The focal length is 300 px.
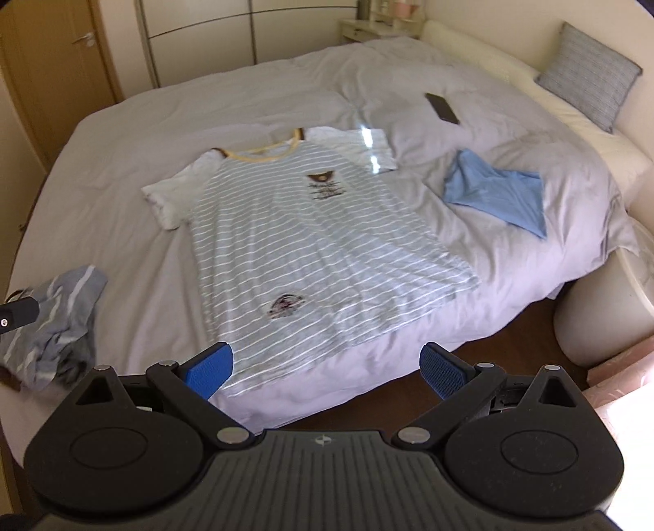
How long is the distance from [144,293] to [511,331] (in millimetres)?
1312

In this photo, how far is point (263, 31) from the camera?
172.5cm

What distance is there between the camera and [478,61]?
43.92 inches

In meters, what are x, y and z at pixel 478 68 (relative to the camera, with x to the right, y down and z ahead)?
(0.751, -1.000, 1.070)

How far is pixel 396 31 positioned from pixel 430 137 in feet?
5.026

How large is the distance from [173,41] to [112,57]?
48.4cm

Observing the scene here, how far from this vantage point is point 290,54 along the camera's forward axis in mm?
1947

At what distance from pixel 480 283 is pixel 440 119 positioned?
55.7 centimetres

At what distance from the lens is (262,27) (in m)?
1.697

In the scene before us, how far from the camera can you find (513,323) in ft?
3.688

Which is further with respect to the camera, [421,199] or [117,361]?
[421,199]

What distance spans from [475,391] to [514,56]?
1.773m

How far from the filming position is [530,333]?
3.603 feet

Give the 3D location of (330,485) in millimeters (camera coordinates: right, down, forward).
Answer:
(1, 36, 43)

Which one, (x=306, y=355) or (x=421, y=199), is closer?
(x=306, y=355)

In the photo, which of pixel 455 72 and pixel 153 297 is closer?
pixel 153 297

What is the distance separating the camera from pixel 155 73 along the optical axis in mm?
1665

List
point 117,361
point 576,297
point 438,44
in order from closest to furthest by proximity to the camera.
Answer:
point 117,361 → point 576,297 → point 438,44

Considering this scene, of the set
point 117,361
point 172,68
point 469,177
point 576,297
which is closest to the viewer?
point 117,361

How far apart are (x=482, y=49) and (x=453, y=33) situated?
255 mm

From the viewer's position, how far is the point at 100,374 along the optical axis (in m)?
0.073

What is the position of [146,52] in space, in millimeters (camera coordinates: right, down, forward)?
(-1281, -1632, 1495)

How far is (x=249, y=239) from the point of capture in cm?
60.5
